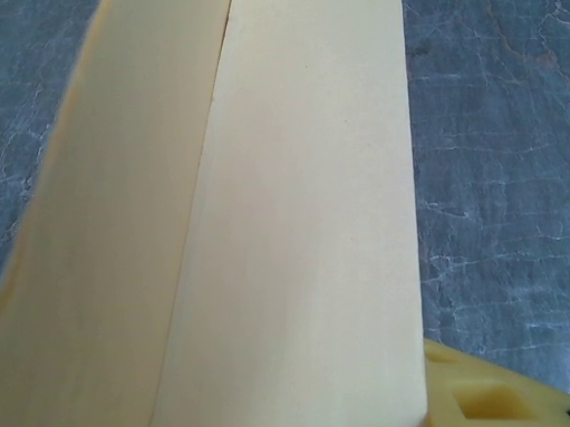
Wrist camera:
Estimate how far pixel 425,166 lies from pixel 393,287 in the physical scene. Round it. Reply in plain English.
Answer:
Pixel 393,287 and pixel 425,166 sit about 14 cm from each other.
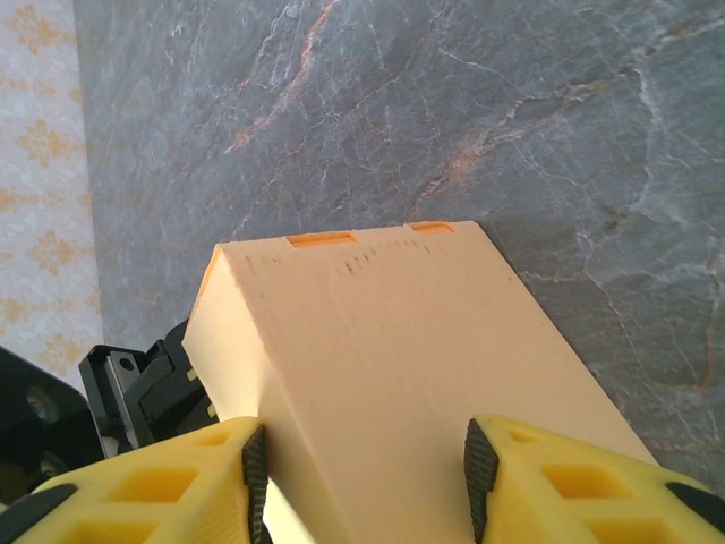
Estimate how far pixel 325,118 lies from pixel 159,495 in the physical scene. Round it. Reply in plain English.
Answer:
Pixel 159,495 and pixel 325,118 sit about 19 cm from each other.
